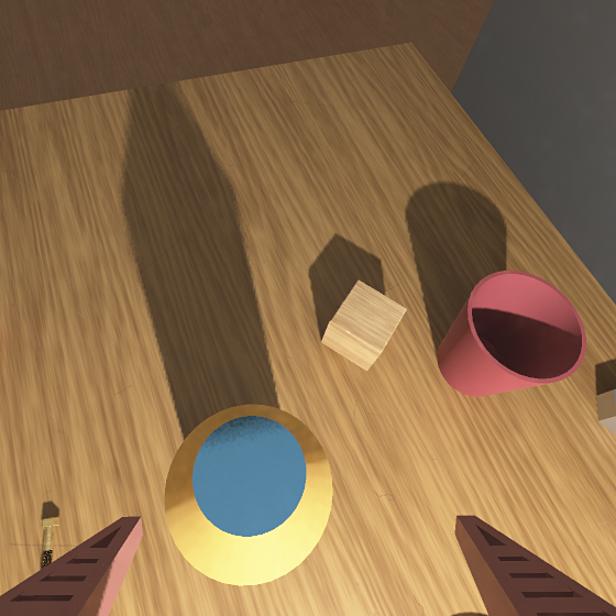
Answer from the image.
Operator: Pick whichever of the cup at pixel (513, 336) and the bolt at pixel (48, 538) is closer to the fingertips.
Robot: The bolt.
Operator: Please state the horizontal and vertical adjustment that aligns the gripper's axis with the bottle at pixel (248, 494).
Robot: 0.5 in left / 0.3 in up.
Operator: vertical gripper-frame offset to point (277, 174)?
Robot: 4.8 in up.
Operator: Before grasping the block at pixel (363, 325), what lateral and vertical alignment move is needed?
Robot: 1.9 in right / 0.0 in up.
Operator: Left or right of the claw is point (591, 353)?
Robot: Right.
